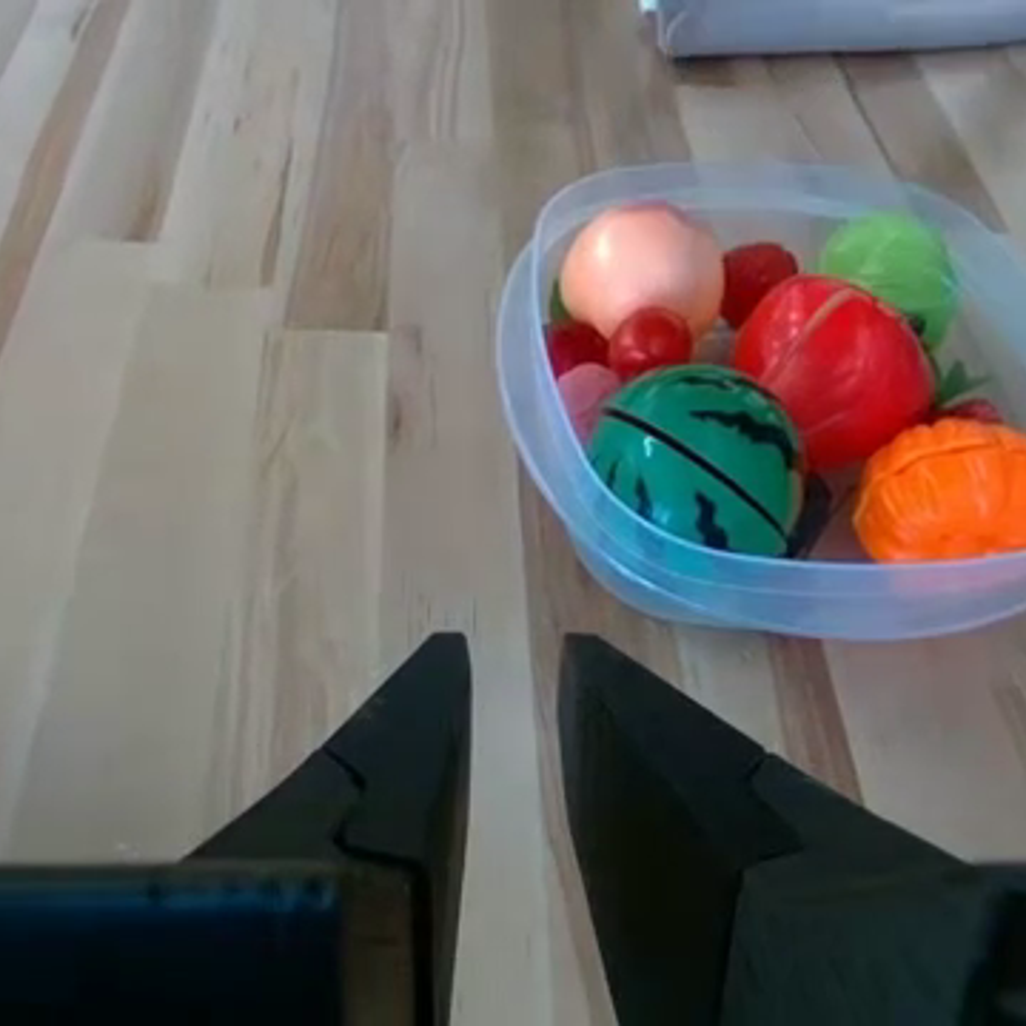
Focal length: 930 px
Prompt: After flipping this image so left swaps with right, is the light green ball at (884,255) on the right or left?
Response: Left.

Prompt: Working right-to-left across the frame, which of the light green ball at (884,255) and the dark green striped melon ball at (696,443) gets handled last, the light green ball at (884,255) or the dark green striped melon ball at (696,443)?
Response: The dark green striped melon ball.

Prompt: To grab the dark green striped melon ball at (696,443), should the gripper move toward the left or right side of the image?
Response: Right.

